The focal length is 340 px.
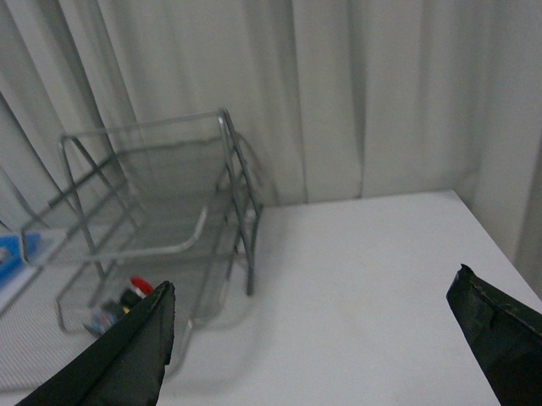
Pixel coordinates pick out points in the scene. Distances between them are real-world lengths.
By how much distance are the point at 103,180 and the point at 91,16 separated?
0.948 ft

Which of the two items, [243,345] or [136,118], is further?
[136,118]

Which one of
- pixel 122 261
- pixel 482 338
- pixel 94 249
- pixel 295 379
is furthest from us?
pixel 122 261

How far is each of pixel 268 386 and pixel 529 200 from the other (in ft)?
1.869

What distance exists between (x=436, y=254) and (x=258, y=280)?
29.7 cm

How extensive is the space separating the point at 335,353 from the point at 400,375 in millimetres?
79

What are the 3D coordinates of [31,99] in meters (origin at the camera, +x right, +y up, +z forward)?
(-0.466, 0.210, 0.649)

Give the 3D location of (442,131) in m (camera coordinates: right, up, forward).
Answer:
(0.316, 0.140, 0.620)

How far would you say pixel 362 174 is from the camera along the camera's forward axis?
69.6 centimetres

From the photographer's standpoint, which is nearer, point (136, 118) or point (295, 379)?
point (295, 379)

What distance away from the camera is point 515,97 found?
55.6cm

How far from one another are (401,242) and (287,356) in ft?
0.951

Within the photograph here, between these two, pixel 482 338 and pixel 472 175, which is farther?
pixel 472 175

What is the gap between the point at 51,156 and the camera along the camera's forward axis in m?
0.724

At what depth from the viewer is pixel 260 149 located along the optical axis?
668 millimetres

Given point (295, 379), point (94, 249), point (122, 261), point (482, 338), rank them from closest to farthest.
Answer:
1. point (482, 338)
2. point (295, 379)
3. point (94, 249)
4. point (122, 261)

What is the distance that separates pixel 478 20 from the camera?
51.8 cm

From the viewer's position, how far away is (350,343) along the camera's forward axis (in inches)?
17.25

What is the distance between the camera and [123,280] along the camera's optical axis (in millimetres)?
606

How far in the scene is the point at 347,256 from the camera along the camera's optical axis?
0.585 m

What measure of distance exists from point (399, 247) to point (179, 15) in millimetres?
527

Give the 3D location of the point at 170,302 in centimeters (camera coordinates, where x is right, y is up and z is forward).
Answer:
(-2.8, -2.7, 9.5)

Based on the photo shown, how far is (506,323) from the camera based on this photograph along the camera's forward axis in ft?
0.257
